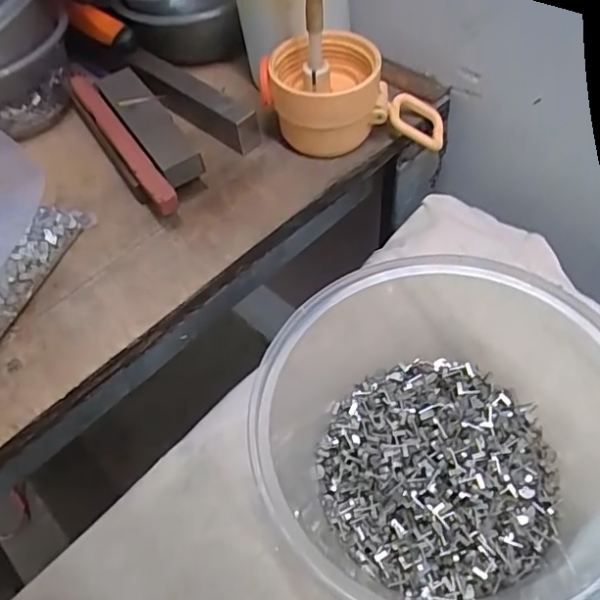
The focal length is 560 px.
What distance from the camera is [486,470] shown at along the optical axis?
0.23 meters

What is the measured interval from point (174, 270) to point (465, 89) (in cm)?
21.7

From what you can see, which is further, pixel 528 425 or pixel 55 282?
pixel 55 282

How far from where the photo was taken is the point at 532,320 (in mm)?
230

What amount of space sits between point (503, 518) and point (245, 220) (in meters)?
0.20

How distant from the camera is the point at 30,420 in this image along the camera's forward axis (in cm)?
26.3

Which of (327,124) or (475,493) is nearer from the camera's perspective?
(475,493)

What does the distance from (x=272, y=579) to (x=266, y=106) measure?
254 mm

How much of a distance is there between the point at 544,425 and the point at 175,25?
1.076 feet

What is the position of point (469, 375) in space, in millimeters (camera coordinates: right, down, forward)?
(80, 35, 264)

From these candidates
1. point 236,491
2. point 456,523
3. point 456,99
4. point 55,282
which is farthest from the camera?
point 456,99

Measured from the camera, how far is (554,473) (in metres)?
0.24

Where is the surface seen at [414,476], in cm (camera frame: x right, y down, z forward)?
(4.8, 7.5, 23.8)

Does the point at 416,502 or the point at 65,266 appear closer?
the point at 416,502

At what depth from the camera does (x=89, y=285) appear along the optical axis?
306 millimetres

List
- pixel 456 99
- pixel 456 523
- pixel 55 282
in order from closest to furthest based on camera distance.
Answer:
pixel 456 523 < pixel 55 282 < pixel 456 99

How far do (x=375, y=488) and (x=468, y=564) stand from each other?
0.05 meters

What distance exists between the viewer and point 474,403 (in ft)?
0.82

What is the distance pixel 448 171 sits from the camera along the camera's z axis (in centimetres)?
40.3

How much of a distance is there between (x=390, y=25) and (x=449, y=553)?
34.6 cm

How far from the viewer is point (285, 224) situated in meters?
0.32

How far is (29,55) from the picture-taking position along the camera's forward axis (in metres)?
0.32

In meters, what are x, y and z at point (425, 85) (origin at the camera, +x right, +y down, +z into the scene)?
(0.084, -0.142, 0.372)
